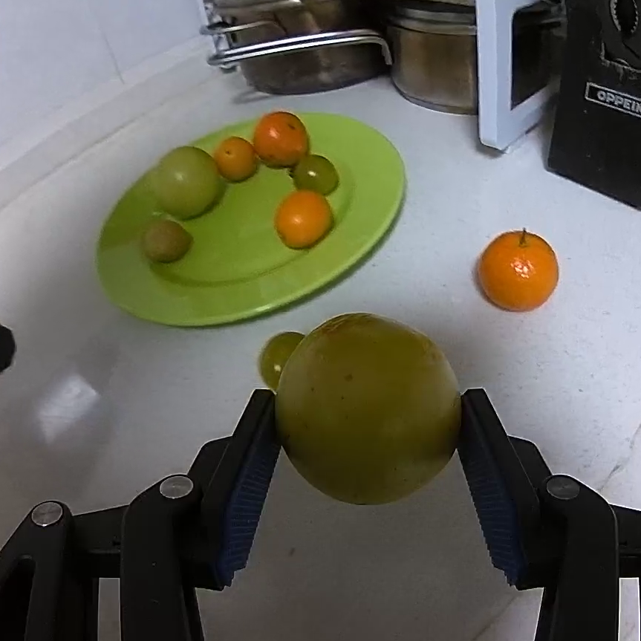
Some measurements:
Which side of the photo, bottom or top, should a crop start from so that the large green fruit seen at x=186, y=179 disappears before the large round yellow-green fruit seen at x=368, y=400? Top
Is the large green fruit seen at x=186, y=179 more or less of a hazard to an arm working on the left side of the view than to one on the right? More
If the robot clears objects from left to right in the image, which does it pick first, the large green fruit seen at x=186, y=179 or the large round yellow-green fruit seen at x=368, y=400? The large green fruit
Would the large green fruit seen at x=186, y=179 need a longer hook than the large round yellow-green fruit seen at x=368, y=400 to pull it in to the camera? Yes
